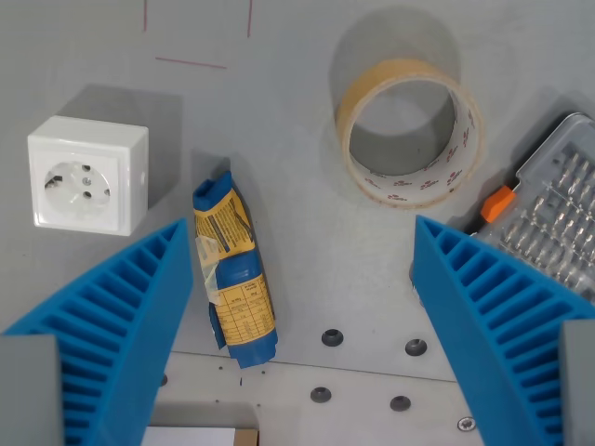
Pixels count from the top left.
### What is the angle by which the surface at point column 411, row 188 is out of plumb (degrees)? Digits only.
0

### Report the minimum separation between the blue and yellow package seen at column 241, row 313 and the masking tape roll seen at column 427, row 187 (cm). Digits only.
7.8

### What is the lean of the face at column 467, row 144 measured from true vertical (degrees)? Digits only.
2

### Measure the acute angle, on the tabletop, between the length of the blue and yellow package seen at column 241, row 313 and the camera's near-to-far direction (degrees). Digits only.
9

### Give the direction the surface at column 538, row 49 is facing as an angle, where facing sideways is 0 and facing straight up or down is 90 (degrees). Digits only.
90

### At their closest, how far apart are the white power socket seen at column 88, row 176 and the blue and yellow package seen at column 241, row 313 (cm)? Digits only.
3.5

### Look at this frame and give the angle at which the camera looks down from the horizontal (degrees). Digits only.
65

